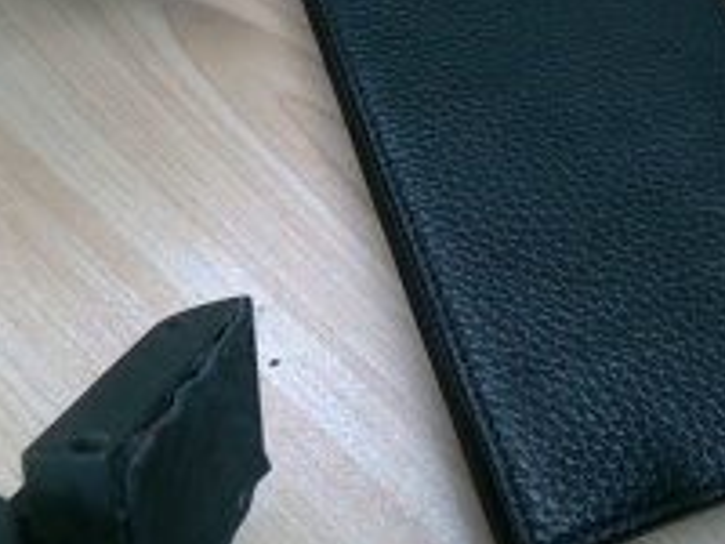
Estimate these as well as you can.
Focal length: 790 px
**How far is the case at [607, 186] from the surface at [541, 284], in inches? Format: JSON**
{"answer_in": 1.3}

